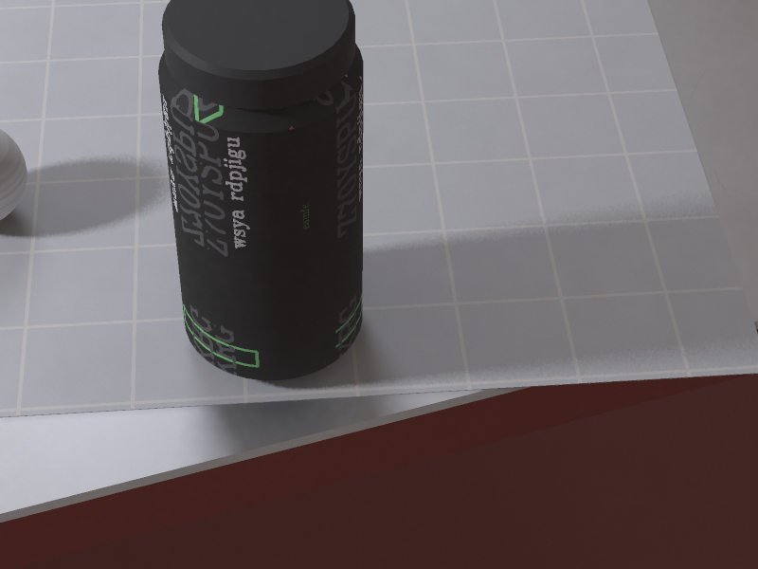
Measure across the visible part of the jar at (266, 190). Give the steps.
Real size ≈ 6.2 cm
Opposite edges: (171, 190), (362, 190)
Size in pixels = 362 - 171 = 191 px
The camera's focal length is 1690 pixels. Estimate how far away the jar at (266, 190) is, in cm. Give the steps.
Distance = focal length * real size / size in pixels = 1690 * 6.2 / 191 = 54.9 cm
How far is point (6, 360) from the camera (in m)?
0.600
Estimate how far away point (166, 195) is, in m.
0.662
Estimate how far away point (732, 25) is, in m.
0.744
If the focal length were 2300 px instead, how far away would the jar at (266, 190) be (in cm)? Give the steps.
Distance = focal length * real size / size in pixels = 2300 * 6.2 / 191 = 74.7 cm
